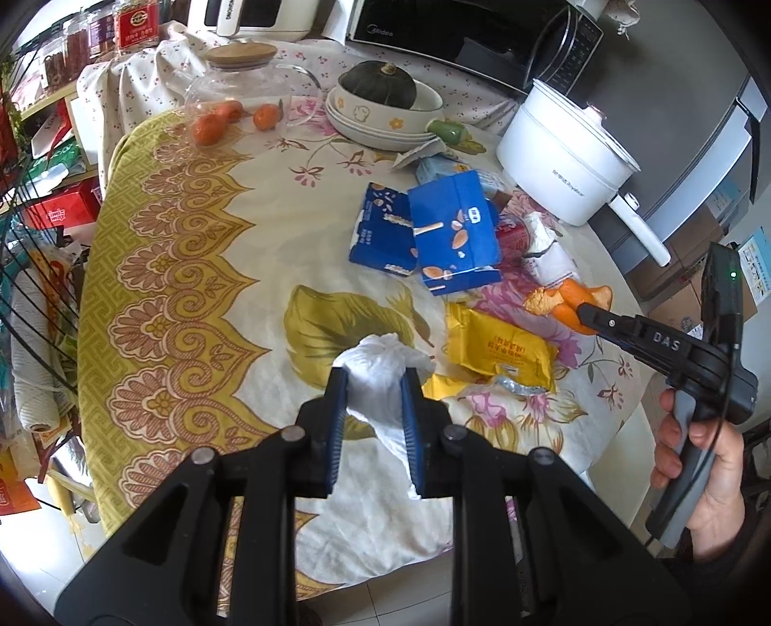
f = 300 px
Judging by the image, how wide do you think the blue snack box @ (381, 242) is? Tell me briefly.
I'd say 54 mm.

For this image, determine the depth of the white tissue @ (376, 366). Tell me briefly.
About 120 mm.

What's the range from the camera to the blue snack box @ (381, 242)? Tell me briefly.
Depth: 249 mm.

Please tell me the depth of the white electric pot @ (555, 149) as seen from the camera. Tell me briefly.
Close to 326 mm.

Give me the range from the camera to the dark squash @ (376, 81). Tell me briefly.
288 mm, roughly.

